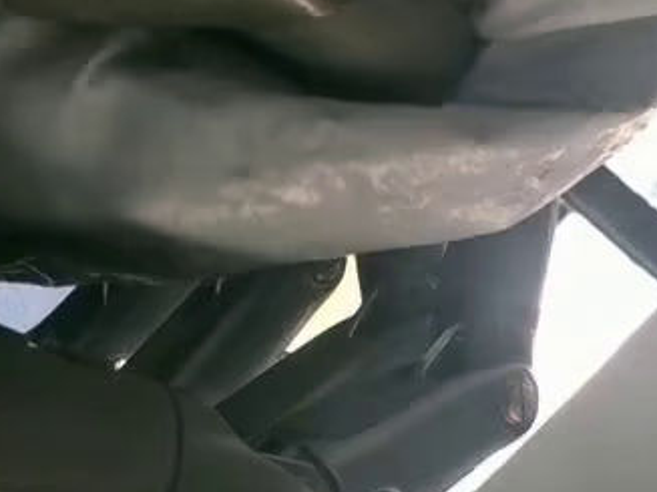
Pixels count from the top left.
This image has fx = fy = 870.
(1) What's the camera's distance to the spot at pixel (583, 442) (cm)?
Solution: 298.9cm
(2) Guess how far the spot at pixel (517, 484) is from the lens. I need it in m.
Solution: 3.066m
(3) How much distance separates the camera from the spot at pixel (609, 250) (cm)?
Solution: 290.6cm
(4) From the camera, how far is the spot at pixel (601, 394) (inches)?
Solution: 116.6in
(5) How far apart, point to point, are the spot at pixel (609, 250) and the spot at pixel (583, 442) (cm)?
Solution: 69.3cm
